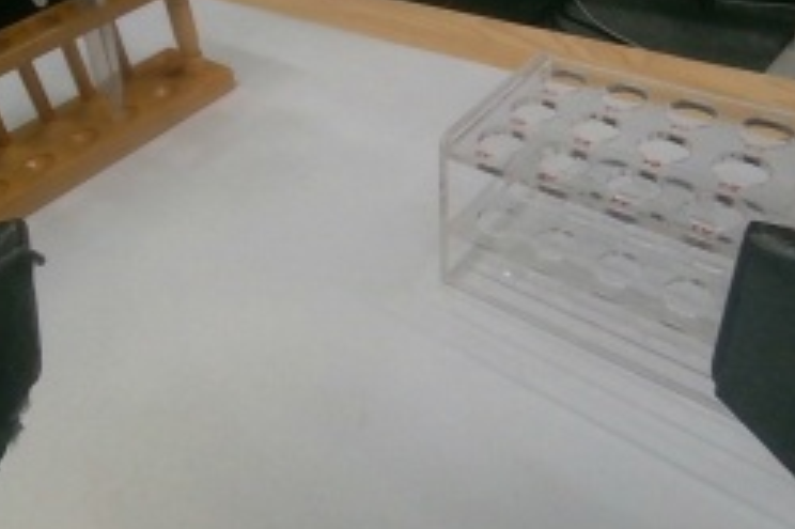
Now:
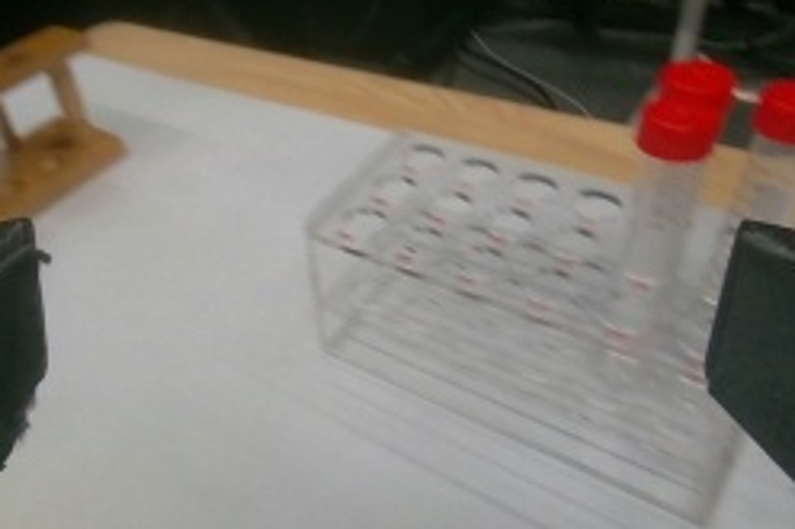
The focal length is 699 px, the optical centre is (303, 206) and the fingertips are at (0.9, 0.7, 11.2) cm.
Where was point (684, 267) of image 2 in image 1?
out of view
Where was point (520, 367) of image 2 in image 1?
[662, 304]
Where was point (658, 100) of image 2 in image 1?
out of view
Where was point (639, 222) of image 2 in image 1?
out of view
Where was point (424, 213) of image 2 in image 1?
[567, 135]
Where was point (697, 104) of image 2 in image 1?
out of view
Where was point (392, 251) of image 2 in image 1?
[534, 171]
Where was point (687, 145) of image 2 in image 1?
out of view
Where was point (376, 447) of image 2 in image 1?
[502, 376]
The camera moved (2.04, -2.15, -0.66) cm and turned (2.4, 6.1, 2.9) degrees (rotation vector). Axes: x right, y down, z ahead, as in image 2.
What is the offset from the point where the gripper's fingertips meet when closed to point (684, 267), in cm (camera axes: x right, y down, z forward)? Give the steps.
Same point in image 1: out of view, so can't triangulate
Depth ≈ 22.3 cm
Right of the camera ≈ 12.3 cm
Down from the camera ≈ 2.0 cm
Offset = (right, down, depth) - fingertips = (12.3, 2.0, 22.3) - (0.9, 0.7, 11.2) = (11.4, 1.3, 11.1) cm
Would closing now pinch that exact spot? no
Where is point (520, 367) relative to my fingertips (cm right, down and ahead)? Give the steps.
Same point in image 1: (662, 304)
Lens distortion: small
Corrected for the turn = (662, 304) rotated by (-2.4, -6.1, -2.9) degrees = (579, 313)
Disparity in x = 579 - 520 = 59 px
Pixels from centre = 579 - 303 = 276 px
Depth = (focal length × move right - pixels from centre × move ahead) / disparity = (699 × 2.04 - 276 × (-0.66)) / 59 = (1425.96 - (-182.16)) / 59 = 1608.12 / 59 = 27.3 cm
Right of the camera = (x - centre x) × depth / focal length = (520 - 303) × 27.3 / 699 = 8.5 cm
Down from the camera = (y - centre y) × depth / focal length = (367 - 206) × 27.3 / 699 = 6.3 cm
Offset = (right, down, depth) - fingertips = (8.5, 6.3, 27.3) - (0.9, 0.7, 11.2) = (7.6, 5.6, 16.1) cm
Would closing now pinch that exact spot? no
